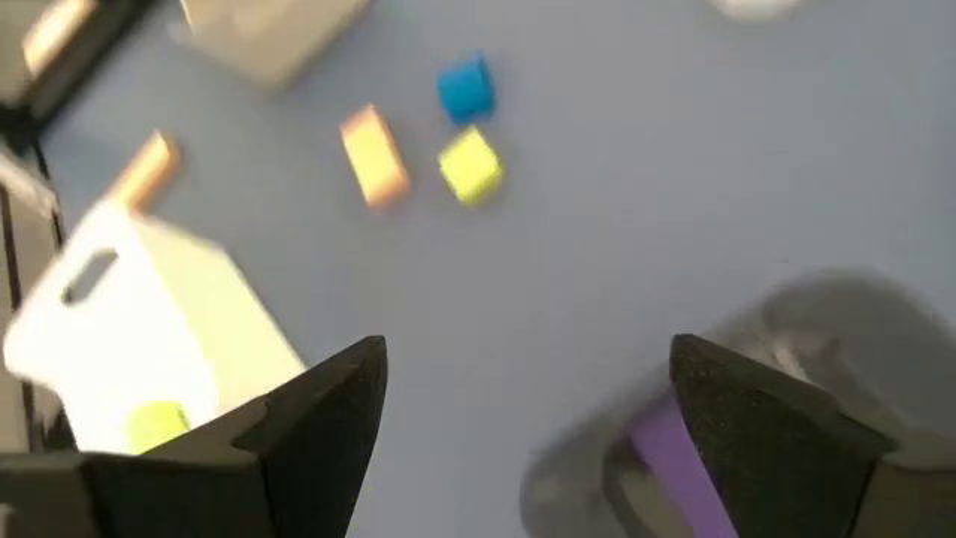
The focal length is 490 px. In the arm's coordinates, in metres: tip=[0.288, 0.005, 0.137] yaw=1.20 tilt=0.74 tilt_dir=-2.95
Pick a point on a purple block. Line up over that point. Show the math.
Purple block: pixel (675, 450)
Where the gripper would land: (634, 376)
Offset right in the picture ≈ 0.018 m
Offset up in the picture ≈ -0.032 m
Picture right, in the arm's axes = (cos(yaw), sin(yaw)) = (cos(1.20), sin(1.20)) = (0.362, 0.932)
Picture up, in the arm's axes = (-sin(yaw), cos(yaw)) = (-0.932, 0.362)
Move = offset right × picture right + offset up × picture up = 0.018 × (0.362, 0.932) + (-0.032) × (-0.932, 0.362) = (0.036, 0.005) m
Target = tip + move = (0.288, 0.005) + (0.036, 0.005) = (0.324, 0.010) m
Length of the move = √(0.036² + 0.005²) = 0.036 m
Lined up before moving (within 0.02 m)? 0.036 ≥ 0.02, so no
